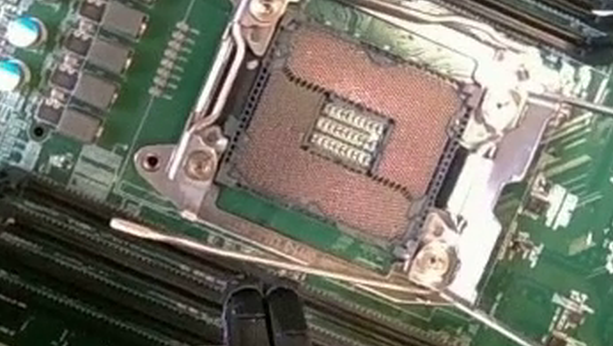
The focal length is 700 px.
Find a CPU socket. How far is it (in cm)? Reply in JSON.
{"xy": [360, 126], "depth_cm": 19.4}
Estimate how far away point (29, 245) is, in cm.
19.5
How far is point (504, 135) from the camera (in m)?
0.19
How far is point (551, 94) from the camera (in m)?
0.18
